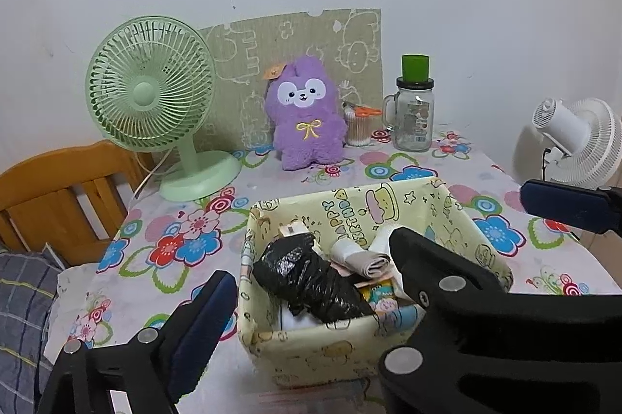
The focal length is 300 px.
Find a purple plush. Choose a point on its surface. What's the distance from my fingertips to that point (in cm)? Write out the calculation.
Where the fingertips would meet: at (343, 270), depth ≈ 13.1 cm
Purple plush: at (302, 97), depth ≈ 52.6 cm
Ahead = object depth − fingertip depth = 52.6 − 13.1 = 39.5 cm
Right of the fingertips ≈ -7.7 cm
Down from the fingertips ≈ -20.9 cm
Straight-line distance = √(ahead² + right² + down²) = √(39.5² + (-7.7)² + (-20.9)²) = 45.3 cm
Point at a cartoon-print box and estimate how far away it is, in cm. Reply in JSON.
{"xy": [345, 349], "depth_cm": 17.6}
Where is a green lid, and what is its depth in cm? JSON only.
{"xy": [415, 64], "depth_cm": 49.8}
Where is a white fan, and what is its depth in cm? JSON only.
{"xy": [585, 130], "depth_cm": 58.8}
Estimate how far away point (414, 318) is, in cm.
17.4
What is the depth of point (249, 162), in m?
0.589
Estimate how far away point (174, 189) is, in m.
0.489
